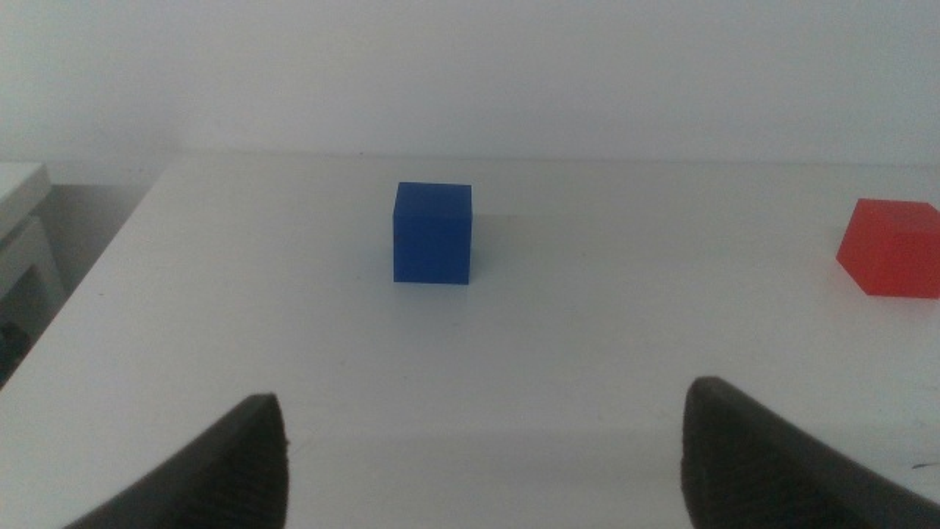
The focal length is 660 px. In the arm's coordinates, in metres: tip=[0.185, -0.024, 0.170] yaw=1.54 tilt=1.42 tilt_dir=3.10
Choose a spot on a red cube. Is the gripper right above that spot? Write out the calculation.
Red cube: pixel (889, 250)
Going straight down, the gripper lands: below the image
Error right in the image ≈ 0.279 m
Error up in the image ≈ 0.294 m
Image right, in the arm's axes = (cos(yaw), sin(yaw)) = (cos(1.54), sin(1.54)) = (0.031, 1.000)
Image up, in the arm's axes = (-sin(yaw), cos(yaw)) = (-1.000, 0.031)
Move = error right × image right + error up × image up = 0.279 × (0.031, 1.000) + 0.294 × (-1.000, 0.031) = (-0.285, 0.288) m
Goal = tip + move = (0.185, -0.024) + (-0.285, 0.288) = (-0.100, 0.264) m
Distance to move = √((-0.285)² + 0.288²) = 0.405 m
Lined up (within 0.02 m)? 0.405 ≥ 0.02, so no
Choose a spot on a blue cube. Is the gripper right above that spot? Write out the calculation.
Blue cube: pixel (432, 221)
Going straight down, the gripper lands: below the image
Error right in the image ≈ -0.019 m
Error up in the image ≈ 0.282 m
Image right, in the arm's axes = (cos(yaw), sin(yaw)) = (cos(1.54), sin(1.54)) = (0.031, 1.000)
Image up, in the arm's axes = (-sin(yaw), cos(yaw)) = (-1.000, 0.031)
Move = error right × image right + error up × image up = -0.019 × (0.031, 1.000) + 0.282 × (-1.000, 0.031) = (-0.283, -0.010) m
Goal = tip + move = (0.185, -0.024) + (-0.283, -0.010) = (-0.098, -0.034) m
Distance to move = √((-0.283)² + (-0.010)²) = 0.283 m
Lined up (within 0.02 m)? 0.283 ≥ 0.02, so no
